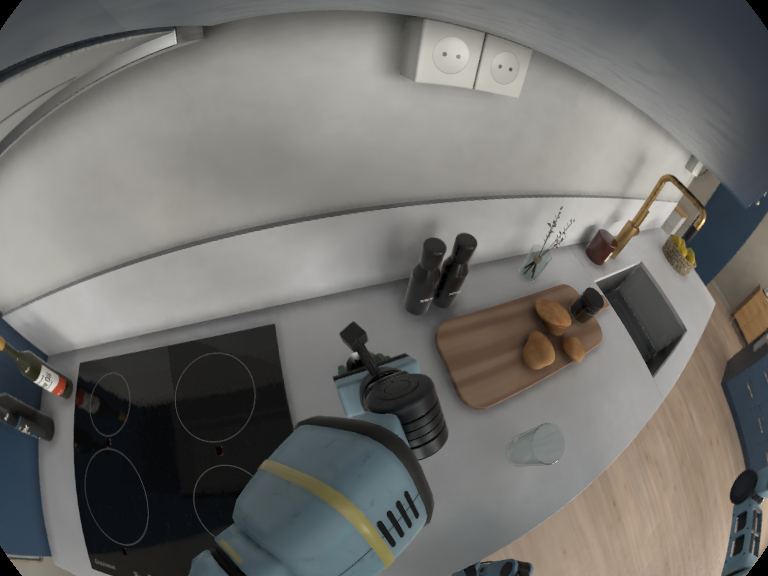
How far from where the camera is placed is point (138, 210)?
29.4cm

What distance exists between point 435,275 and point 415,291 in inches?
2.15

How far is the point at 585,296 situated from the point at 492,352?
28.7cm

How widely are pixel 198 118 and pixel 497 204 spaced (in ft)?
1.809

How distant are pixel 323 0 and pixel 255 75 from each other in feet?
0.537

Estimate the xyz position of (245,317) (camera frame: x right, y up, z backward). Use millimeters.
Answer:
(-295, -63, -543)

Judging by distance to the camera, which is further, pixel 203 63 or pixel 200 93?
pixel 200 93

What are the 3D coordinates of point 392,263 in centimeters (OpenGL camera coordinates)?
(1.8, 5.2, -58.5)

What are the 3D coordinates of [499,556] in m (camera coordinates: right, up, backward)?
(0.567, -1.317, -0.826)

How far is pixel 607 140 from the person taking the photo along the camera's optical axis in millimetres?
471

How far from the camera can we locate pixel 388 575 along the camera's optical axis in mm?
277

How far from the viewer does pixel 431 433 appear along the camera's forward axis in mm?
229

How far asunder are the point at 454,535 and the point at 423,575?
3.57 inches

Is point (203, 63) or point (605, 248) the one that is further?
point (605, 248)

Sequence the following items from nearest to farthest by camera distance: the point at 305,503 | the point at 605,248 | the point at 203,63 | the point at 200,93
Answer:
1. the point at 305,503
2. the point at 203,63
3. the point at 200,93
4. the point at 605,248

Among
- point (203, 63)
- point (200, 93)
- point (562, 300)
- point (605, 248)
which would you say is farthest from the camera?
point (605, 248)

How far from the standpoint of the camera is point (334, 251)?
50.1 cm

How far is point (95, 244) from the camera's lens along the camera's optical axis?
287 millimetres

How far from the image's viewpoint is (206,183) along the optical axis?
0.320 m

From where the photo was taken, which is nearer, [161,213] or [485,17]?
[485,17]

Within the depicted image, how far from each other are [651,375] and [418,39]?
3.152ft

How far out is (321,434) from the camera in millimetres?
171

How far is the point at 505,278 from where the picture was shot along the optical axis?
0.676m
